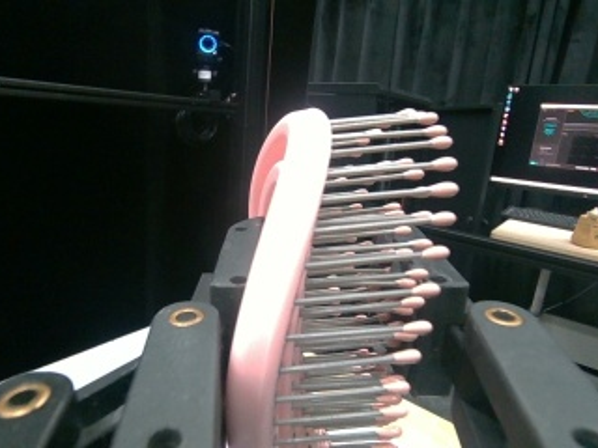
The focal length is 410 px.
Prompt: In this picture, how far from the camera is the point at column 17, row 180 in metres?
Response: Close to 1.01 m.

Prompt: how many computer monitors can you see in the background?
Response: There's one monitor, over on the right.

Prompt: Tell me the distance from the viewpoint to the hairbrush at column 283, row 280. Measure in metres.
Response: The depth is 0.07 m.

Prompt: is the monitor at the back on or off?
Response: It's on.

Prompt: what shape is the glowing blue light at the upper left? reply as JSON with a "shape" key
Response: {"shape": "ring"}

